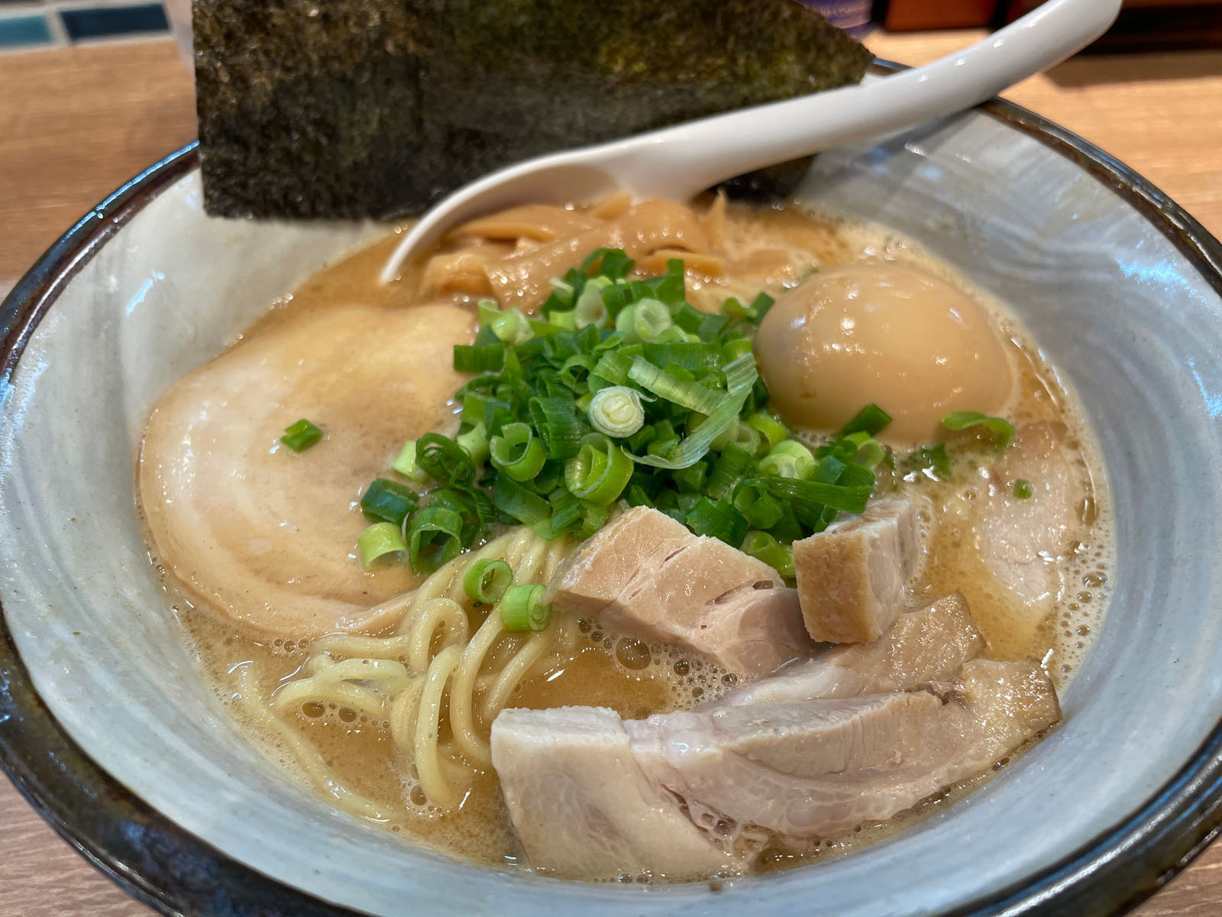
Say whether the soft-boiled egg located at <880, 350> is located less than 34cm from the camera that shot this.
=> Yes
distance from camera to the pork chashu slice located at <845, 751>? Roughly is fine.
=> Approx. 16cm
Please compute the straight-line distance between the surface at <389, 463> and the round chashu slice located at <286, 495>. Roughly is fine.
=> Approx. 2cm
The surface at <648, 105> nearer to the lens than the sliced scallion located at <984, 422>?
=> No
